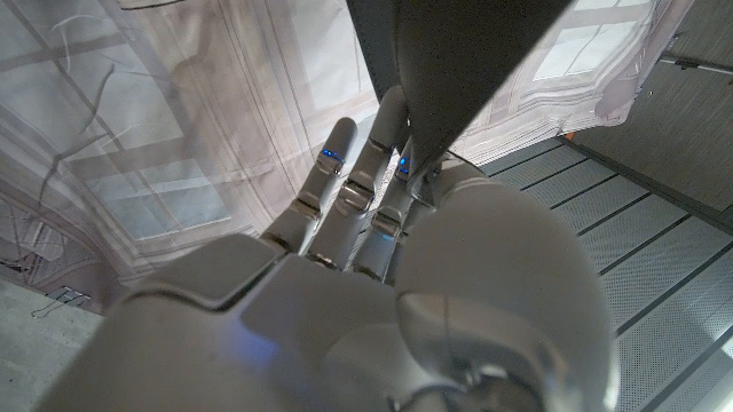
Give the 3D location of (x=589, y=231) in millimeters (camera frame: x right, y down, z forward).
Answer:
(1227, 86, 1432)

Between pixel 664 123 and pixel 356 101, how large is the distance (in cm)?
196.7

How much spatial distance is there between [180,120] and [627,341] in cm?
164.5

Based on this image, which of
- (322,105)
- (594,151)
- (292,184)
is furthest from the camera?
(594,151)

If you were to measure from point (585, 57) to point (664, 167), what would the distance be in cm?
154.0

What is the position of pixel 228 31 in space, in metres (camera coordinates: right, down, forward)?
(-0.171, -0.204, 0.305)

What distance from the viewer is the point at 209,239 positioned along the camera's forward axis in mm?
462

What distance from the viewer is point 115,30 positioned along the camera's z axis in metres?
0.286

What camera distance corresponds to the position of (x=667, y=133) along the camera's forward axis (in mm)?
1431

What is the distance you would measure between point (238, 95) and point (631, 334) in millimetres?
1616

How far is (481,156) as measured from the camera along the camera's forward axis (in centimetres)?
68.2

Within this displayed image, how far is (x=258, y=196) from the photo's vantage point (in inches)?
17.18

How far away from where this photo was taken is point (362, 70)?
37.8 centimetres

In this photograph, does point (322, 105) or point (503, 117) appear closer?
point (322, 105)

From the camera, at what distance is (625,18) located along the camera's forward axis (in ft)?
1.799

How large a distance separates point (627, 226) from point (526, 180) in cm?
56.1

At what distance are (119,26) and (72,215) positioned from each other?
304 millimetres

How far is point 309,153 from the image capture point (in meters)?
0.431

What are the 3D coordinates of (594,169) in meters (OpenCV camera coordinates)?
(1.539, -0.287, 1.750)

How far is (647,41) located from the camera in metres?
0.629

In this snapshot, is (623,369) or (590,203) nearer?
(623,369)

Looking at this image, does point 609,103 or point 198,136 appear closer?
point 198,136

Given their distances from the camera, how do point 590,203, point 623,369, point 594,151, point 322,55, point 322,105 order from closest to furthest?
point 322,55
point 322,105
point 623,369
point 590,203
point 594,151
